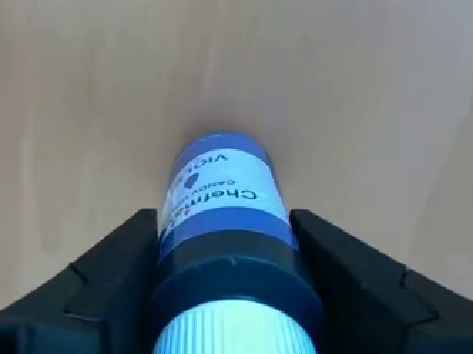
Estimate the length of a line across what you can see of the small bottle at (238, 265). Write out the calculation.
Physical span ~ 2.5 cm
Endpoints: (157, 267), (304, 265)
Apparent span = sqrt((304 - 157)**2 + (267 - 265)**2) = 147 px
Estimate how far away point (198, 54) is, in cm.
14.4
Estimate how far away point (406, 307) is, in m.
0.06
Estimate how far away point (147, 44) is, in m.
0.14
